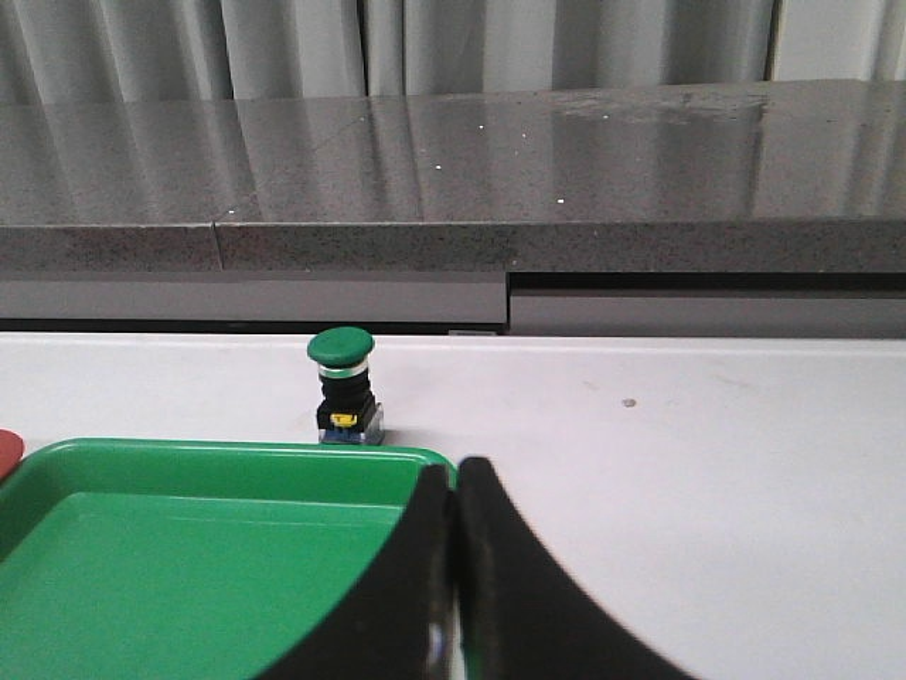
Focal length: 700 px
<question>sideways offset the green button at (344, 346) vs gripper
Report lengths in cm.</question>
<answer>6.4 centimeters to the left.</answer>
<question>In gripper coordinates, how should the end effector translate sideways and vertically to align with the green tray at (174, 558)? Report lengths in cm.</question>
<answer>14.3 centimeters to the left; 16.6 centimeters down.</answer>
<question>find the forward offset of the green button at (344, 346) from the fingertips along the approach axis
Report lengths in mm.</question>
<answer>266 millimeters.</answer>
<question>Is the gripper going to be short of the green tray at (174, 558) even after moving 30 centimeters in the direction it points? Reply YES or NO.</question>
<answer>NO.</answer>
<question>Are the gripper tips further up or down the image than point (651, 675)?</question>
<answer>Up.</answer>
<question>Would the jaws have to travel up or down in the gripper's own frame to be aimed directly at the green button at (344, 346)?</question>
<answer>Down.</answer>
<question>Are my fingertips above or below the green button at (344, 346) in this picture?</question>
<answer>Below.</answer>
